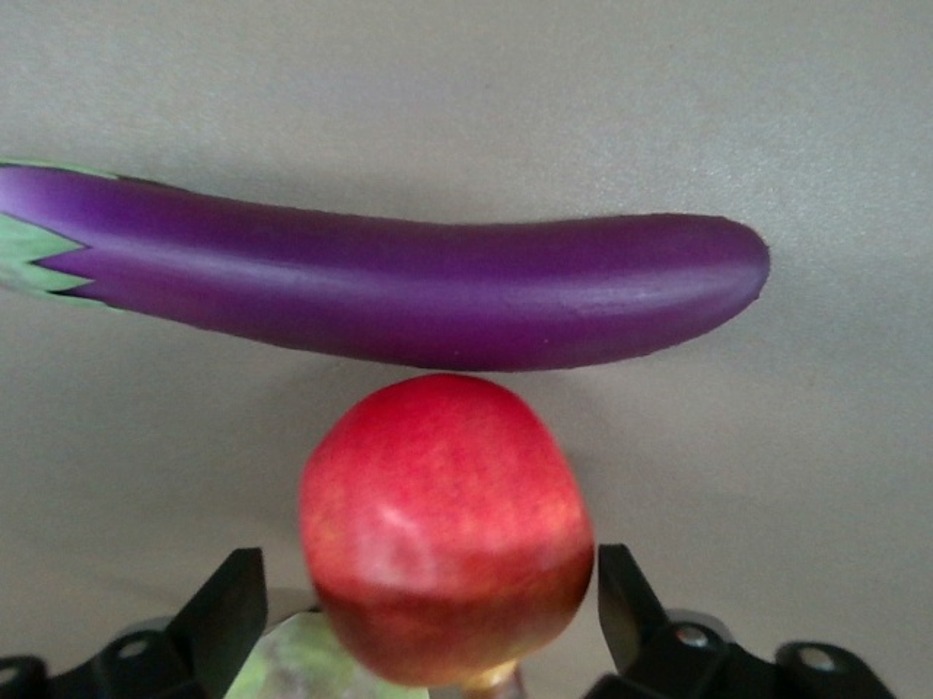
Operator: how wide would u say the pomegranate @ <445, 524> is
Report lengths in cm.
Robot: 6.8 centimetres
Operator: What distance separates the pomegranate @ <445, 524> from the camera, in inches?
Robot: 4.9 inches
